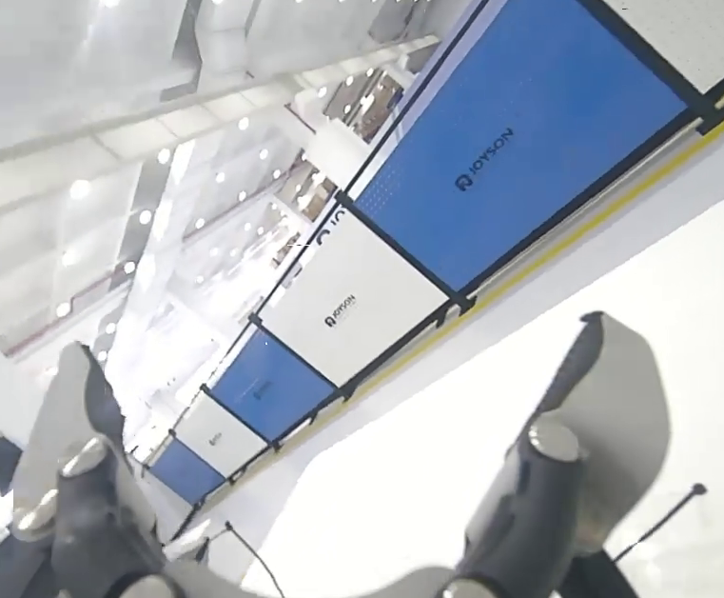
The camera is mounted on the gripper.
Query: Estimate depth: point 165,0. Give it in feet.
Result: 18.5 feet
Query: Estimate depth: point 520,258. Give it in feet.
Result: 8.5 feet
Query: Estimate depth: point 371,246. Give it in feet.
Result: 9.4 feet
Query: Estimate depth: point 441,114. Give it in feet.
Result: 7.7 feet
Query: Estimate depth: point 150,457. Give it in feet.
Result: 17.5 feet
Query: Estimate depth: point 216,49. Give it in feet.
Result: 22.5 feet
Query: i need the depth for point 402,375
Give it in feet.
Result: 9.5 feet
